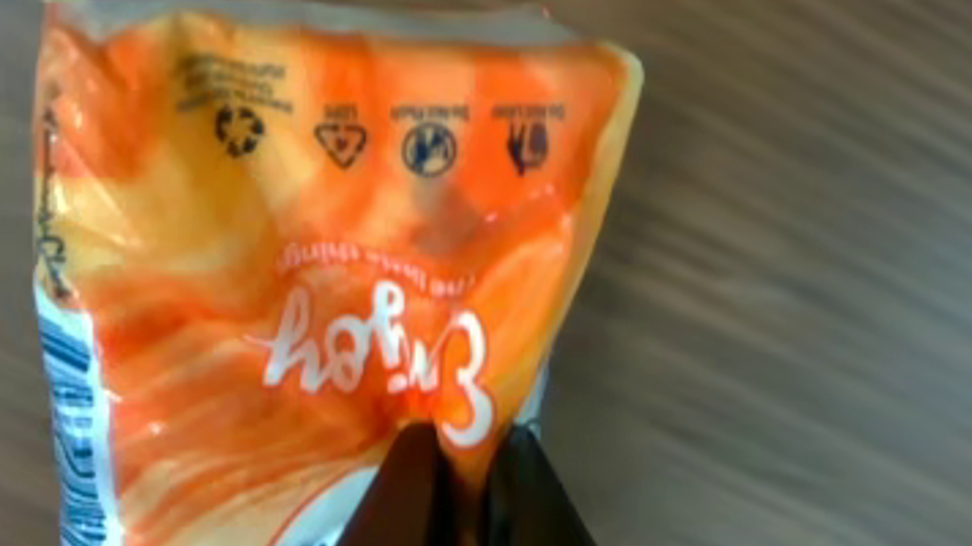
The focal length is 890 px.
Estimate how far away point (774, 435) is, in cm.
11.0
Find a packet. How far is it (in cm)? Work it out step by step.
Position in the image: (326, 170)
Endpoints: (37, 310), (555, 332)
Apparent size = sqrt((555 - 37)^2 + (332 - 310)^2) = 518 px
True size: about 4.8 cm
Depth = focal length * true size / apparent size = 890 * 4.8 / 518 = 8.2 cm
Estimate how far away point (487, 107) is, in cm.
8.0
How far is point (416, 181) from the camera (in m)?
0.081
